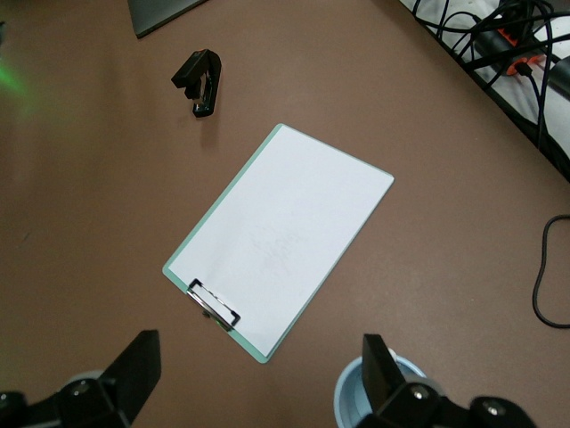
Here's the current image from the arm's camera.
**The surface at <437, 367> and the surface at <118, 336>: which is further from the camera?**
The surface at <118, 336>

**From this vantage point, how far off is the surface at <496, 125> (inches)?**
18.8 in

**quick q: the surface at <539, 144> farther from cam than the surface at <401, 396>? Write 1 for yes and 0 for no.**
1

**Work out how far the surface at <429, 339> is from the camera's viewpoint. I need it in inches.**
15.5 in

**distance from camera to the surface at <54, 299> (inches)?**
22.6 in

